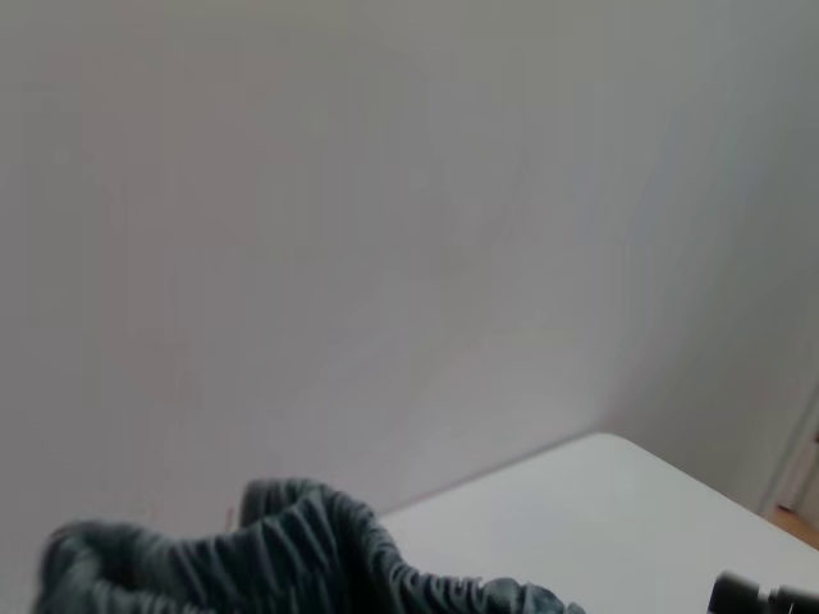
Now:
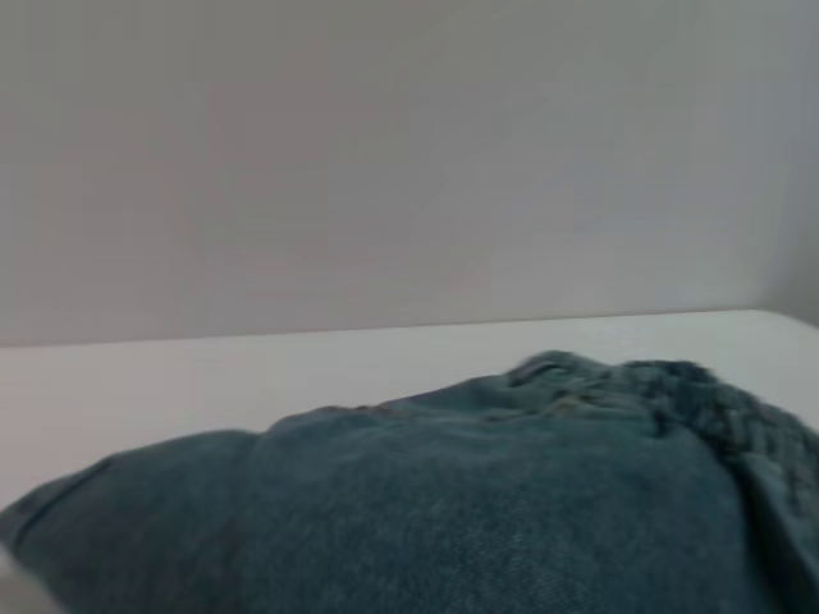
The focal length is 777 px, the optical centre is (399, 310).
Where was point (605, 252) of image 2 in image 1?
[436, 437]
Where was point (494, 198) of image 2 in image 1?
[312, 434]
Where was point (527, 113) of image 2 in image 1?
[338, 356]
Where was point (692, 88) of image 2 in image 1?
[507, 283]
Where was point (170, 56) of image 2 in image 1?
out of view
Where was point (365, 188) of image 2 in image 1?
[167, 475]
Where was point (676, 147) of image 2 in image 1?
[496, 333]
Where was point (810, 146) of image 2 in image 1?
[632, 290]
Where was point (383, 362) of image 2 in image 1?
out of view
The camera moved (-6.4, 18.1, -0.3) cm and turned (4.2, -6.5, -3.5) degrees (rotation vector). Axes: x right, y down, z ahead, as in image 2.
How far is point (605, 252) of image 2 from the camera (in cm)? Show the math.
Match in image 1: (436, 437)
Lens distortion: small
Corrected for the turn = (436, 437) rotated by (-4.2, 6.5, 3.5) degrees = (517, 503)
Shift in y = 503 - 252 = 251 px
Pixels from centre = 503 - 310 = 193 px
Depth = (focal length * move down - pixels from centre * move ahead) / shift = (777 * 18.1 - 193 * (-0.3)) / 251 = (14063.7 - (-57.9)) / 251 = 14121.6 / 251 = 56.3 cm
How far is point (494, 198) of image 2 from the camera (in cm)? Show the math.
Match in image 1: (312, 434)
Lens distortion: small
Corrected for the turn = (312, 434) rotated by (-4.2, 6.5, 3.5) degrees = (391, 489)
Shift in y = 489 - 198 = 291 px
Pixels from centre = 489 - 310 = 179 px
Depth = (focal length * move down - pixels from centre * move ahead) / shift = (777 * 18.1 - 179 * (-0.3)) / 291 = (14063.7 - (-53.7)) / 291 = 14117.4 / 291 = 48.5 cm
